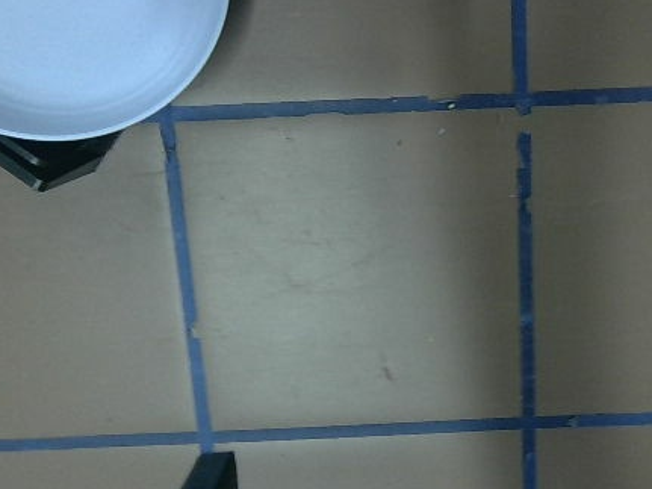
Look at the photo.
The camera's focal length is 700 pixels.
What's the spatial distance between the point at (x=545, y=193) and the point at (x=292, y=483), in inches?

11.3 in

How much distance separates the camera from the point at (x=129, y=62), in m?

0.446 m

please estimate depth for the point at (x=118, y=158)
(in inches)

19.3 in

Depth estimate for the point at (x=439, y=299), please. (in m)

0.498 m

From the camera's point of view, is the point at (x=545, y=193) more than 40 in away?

No

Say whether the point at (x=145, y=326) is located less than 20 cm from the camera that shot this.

No

